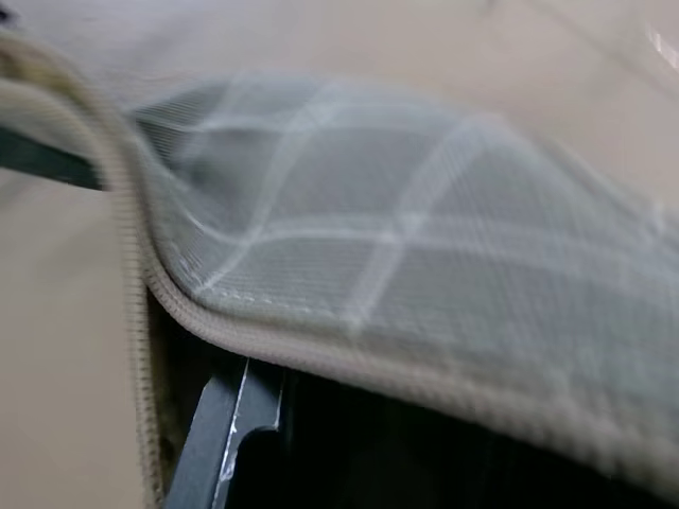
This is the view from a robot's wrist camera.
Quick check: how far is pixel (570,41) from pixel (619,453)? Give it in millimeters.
211 mm

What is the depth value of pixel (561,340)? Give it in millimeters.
75 mm

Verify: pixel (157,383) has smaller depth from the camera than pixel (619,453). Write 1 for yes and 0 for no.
0

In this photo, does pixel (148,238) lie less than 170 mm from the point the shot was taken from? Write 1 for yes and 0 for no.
1

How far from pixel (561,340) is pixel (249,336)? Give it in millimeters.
56 mm

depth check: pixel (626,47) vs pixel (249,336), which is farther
pixel (626,47)

